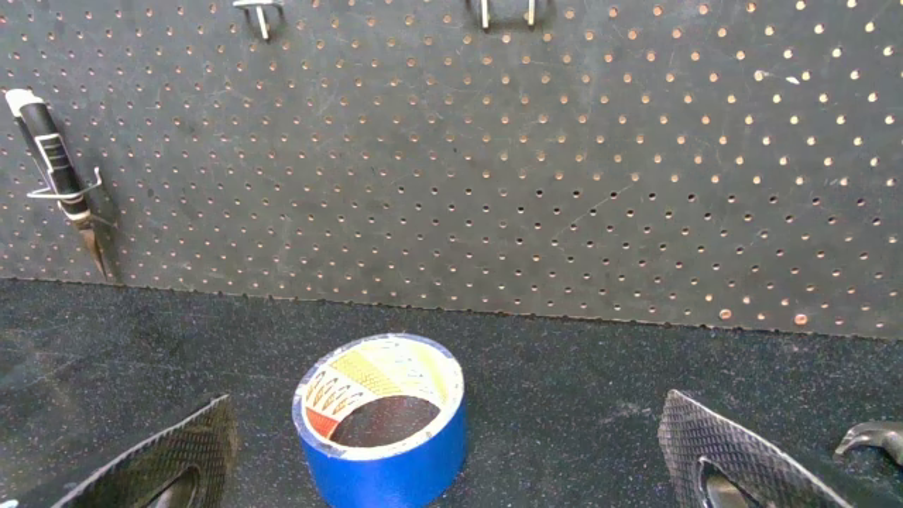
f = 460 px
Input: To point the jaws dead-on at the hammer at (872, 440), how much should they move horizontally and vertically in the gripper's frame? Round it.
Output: The gripper should go 23 cm to the right and 14 cm down.
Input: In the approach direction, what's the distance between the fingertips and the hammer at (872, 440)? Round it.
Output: Close to 11 cm.
